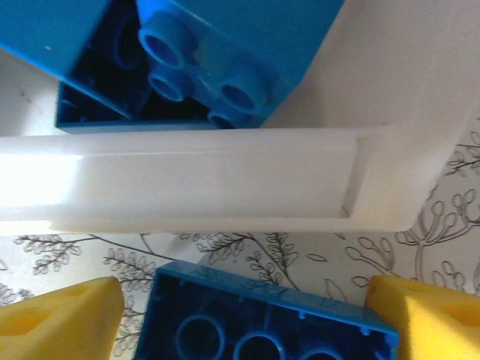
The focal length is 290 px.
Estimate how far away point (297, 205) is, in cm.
6.4
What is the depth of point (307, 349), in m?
0.074
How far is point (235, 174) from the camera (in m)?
0.060
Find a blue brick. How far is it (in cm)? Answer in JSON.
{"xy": [207, 313], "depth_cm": 7.8}
